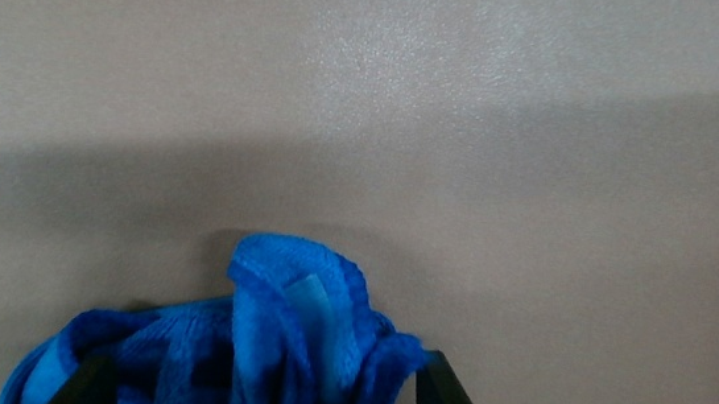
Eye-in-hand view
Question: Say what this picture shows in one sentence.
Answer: A crumpled blue cloth sits at the bottom of the view, between dark gripper tips, against a plain beige-grey surface.

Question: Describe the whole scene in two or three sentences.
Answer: A soft, fuzzy blue cloth is bunched up at the bottom of the image, with dark gripper tips partly visible beside it. Behind it is a plain beige-grey surface with soft shadows and a pale patch of reflected light near the top.

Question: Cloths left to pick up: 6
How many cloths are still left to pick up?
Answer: 6 cloths

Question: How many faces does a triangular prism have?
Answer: Five

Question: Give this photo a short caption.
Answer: Blue cloth at a gripper

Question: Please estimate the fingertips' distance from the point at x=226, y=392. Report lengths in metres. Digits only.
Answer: 0.023

